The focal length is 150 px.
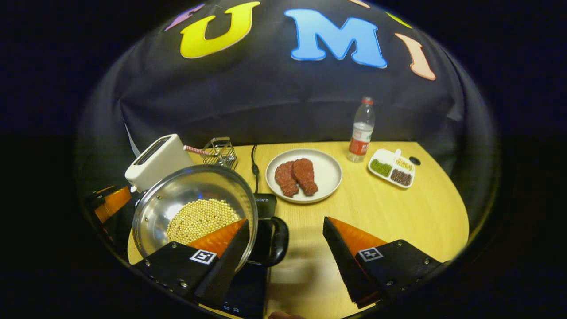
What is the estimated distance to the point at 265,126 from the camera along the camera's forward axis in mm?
495

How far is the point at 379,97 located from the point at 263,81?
0.41m

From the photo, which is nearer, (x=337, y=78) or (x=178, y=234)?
(x=178, y=234)

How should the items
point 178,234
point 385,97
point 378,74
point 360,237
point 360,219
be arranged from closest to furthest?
1. point 360,237
2. point 178,234
3. point 360,219
4. point 378,74
5. point 385,97

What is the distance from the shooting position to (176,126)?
0.41 meters

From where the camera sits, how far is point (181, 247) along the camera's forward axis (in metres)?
0.06

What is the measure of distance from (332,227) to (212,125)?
1.624ft

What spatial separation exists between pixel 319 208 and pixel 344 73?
455 millimetres

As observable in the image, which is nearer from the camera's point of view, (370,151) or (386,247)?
(386,247)

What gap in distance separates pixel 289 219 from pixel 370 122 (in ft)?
1.15

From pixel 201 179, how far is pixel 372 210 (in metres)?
0.38

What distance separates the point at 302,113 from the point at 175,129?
0.49 m

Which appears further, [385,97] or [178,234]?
[385,97]

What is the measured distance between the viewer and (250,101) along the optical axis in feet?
1.40

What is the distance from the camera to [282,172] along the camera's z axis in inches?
14.24

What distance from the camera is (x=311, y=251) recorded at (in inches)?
8.38

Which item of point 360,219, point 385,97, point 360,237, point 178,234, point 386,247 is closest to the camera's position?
point 386,247

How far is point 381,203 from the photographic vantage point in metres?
0.27

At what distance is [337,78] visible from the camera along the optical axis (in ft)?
1.15

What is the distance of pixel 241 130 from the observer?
49.4 centimetres

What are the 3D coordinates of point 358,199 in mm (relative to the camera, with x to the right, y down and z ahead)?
(180, 101, 300)

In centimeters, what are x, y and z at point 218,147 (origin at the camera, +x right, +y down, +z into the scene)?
(-23.4, -6.1, 46.1)

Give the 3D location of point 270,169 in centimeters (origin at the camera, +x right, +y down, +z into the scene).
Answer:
(-3.5, 2.1, 37.7)
